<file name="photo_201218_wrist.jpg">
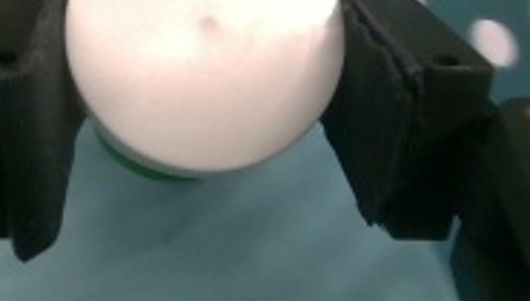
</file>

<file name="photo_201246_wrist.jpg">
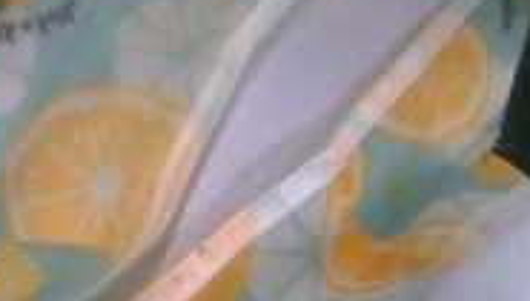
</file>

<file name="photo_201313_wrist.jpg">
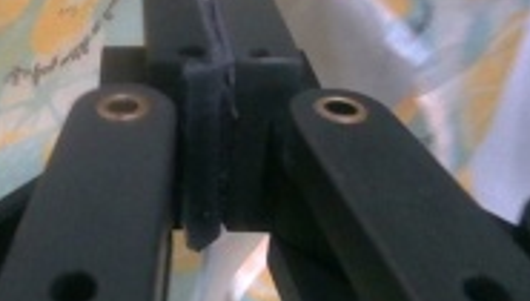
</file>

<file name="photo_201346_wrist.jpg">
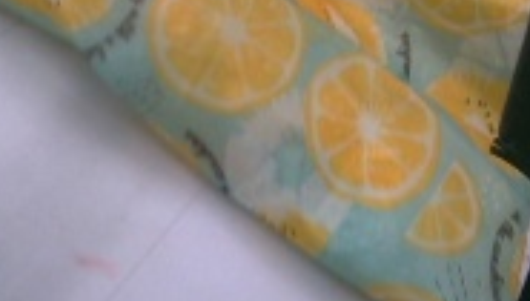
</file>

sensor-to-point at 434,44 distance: 262 millimetres
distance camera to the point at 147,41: 194 millimetres
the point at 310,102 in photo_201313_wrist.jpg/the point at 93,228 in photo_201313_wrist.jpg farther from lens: the point at 310,102 in photo_201313_wrist.jpg
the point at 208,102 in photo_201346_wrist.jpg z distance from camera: 199 millimetres
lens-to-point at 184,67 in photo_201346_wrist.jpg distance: 197 millimetres
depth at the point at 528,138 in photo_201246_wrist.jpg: 91 millimetres
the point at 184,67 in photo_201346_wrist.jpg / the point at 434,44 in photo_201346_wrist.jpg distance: 114 millimetres
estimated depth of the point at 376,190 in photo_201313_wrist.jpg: 65 millimetres
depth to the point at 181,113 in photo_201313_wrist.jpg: 84 millimetres
